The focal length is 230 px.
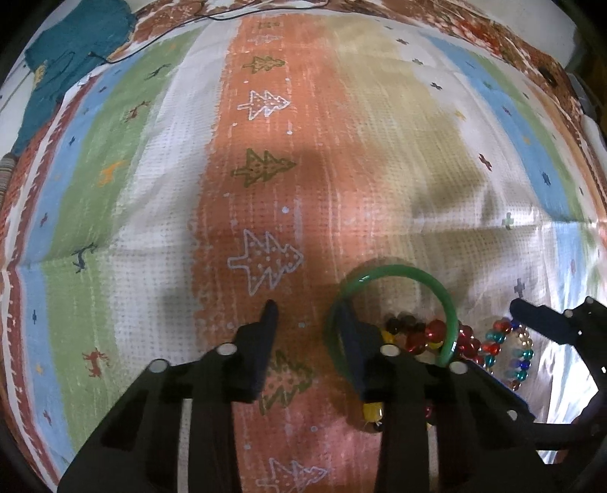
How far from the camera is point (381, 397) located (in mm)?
62

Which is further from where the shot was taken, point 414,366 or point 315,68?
point 315,68

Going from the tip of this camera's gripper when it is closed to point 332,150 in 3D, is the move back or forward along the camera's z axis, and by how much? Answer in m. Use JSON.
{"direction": "forward", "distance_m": 0.020}

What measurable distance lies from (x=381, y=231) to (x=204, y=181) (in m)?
0.119

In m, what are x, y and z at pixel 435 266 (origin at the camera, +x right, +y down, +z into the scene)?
(0.081, 0.010, 0.132)

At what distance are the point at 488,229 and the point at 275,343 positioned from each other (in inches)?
6.64

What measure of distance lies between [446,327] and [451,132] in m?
0.166

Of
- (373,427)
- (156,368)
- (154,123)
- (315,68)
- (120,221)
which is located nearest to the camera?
(156,368)

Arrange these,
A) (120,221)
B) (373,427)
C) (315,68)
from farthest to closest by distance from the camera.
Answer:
(315,68)
(120,221)
(373,427)

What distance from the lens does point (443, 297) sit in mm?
120

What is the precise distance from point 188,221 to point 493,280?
212 mm

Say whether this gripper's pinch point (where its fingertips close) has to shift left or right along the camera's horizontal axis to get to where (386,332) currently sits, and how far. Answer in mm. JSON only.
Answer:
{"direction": "right", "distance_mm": 45}

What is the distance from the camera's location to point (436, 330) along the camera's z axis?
116mm

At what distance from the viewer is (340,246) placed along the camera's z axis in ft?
0.437

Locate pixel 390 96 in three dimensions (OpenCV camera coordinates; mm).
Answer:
(77, -143, 173)

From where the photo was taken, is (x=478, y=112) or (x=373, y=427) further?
(x=478, y=112)

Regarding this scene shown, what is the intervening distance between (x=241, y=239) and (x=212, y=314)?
4.6 centimetres

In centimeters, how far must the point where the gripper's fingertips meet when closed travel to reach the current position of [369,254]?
4.9

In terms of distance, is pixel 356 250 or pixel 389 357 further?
pixel 356 250

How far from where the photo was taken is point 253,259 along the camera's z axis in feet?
0.422

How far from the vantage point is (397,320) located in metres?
0.124

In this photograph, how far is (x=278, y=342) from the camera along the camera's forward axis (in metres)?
0.117

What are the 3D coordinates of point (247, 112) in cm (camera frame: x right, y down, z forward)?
(-4.8, -11.1, 15.9)

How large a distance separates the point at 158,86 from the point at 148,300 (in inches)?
9.20

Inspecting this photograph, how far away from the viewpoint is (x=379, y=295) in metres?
0.128

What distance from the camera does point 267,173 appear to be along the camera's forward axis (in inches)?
5.61

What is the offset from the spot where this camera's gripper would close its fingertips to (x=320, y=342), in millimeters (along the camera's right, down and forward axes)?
(7, 15, -11)
